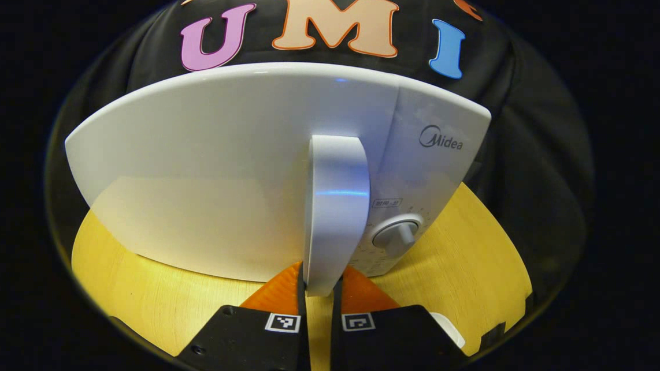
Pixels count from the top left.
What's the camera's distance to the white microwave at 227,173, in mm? 81 mm
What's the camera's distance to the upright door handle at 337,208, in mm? 65 mm
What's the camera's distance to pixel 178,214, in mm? 96 mm
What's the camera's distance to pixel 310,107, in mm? 67 mm
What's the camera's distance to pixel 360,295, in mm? 91 mm
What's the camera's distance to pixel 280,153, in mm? 79 mm
